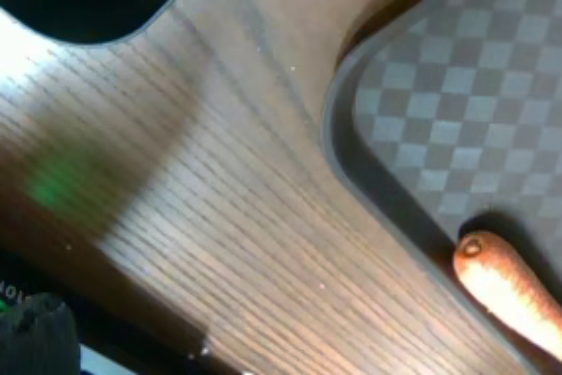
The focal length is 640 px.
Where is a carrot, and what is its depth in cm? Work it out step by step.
Position in the image: (496, 275)
Edge pixels: (508, 322), (542, 288)
Span in pixels = sqrt((542 - 508)^2 + (322 - 288)^2) = 48 px
Real span ≈ 2.3 cm
Depth = focal length * real span / span in pixels = 640 * 2.3 / 48 = 30.7 cm
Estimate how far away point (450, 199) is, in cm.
29.1
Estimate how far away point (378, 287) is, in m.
0.314
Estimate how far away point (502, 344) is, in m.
0.341
